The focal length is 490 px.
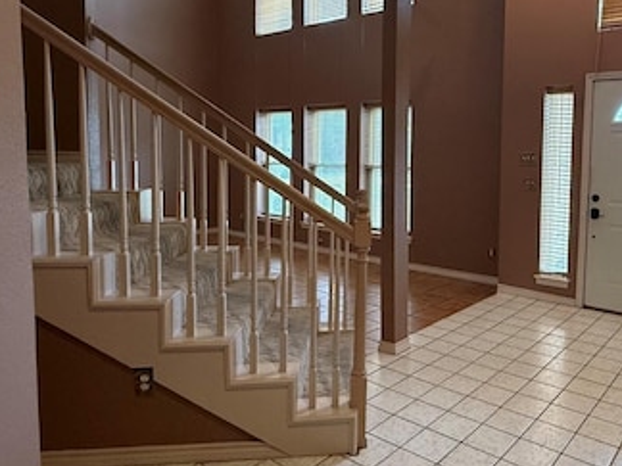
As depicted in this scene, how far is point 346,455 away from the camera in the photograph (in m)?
2.40

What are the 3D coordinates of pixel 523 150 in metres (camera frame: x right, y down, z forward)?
(2.08, -0.80, 4.35)

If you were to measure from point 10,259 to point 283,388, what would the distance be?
1.40 m

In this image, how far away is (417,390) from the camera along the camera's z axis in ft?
9.70

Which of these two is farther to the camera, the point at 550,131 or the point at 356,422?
the point at 550,131

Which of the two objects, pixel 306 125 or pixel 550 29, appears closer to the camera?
pixel 550 29

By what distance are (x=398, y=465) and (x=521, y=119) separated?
11.1 ft

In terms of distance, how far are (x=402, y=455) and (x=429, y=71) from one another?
4.38m

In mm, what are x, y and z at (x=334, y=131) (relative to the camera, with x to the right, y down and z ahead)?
(393, -1398, 6610)

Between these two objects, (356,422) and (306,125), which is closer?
(356,422)

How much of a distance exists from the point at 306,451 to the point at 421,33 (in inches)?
185

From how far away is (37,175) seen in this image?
2.75 metres

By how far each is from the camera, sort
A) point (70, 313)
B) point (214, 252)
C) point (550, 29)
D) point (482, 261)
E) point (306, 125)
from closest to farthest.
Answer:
point (70, 313) < point (214, 252) < point (550, 29) < point (482, 261) < point (306, 125)

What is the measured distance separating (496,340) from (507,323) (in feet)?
1.34

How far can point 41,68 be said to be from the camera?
3.06m

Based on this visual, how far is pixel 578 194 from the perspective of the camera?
3954 mm

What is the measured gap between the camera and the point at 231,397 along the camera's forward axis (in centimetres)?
236

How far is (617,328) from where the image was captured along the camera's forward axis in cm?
357

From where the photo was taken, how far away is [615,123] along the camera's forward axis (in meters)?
3.61

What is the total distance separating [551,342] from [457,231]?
221 cm

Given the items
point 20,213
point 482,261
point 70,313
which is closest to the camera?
point 20,213

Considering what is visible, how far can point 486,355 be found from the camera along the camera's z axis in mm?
3334

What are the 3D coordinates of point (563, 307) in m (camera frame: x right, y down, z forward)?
(2.35, 0.70, 4.14)
